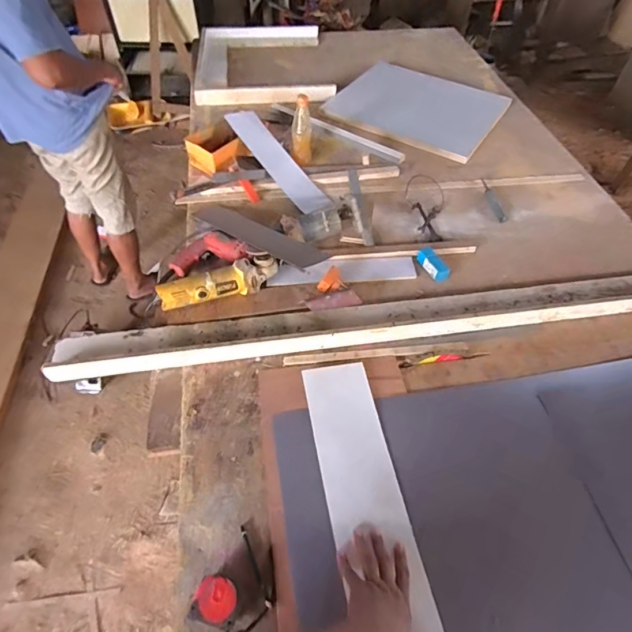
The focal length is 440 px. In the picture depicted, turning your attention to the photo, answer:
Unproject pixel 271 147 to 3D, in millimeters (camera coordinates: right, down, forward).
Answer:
(-127, -479, 1252)

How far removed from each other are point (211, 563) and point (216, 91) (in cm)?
146.7

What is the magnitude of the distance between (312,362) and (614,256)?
84.0cm

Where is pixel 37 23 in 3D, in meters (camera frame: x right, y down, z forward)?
(-0.715, -0.752, 1.133)

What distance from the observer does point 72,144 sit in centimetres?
143.8

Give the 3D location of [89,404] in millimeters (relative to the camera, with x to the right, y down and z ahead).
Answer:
(-902, 352, 1754)

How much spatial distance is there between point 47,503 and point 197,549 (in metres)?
1.143

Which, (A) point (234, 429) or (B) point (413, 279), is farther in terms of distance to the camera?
(B) point (413, 279)

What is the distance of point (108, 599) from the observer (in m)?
1.369

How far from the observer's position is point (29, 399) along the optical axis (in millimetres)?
1804

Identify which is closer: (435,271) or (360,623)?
(360,623)

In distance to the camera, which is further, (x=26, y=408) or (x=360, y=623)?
(x=26, y=408)

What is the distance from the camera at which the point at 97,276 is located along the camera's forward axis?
2.133 meters

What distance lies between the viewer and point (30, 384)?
1.827 metres

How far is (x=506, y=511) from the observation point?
846 millimetres

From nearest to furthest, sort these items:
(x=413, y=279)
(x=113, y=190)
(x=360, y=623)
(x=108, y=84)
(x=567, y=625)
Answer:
(x=360, y=623)
(x=567, y=625)
(x=413, y=279)
(x=108, y=84)
(x=113, y=190)

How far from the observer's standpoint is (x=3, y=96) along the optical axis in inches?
53.39

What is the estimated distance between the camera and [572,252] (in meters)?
1.135

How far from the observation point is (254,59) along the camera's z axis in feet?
6.160

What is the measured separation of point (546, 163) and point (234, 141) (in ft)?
3.144

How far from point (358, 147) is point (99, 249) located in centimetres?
130.1

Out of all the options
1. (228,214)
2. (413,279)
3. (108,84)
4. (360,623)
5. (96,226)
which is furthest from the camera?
(96,226)

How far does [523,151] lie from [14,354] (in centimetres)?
210.3
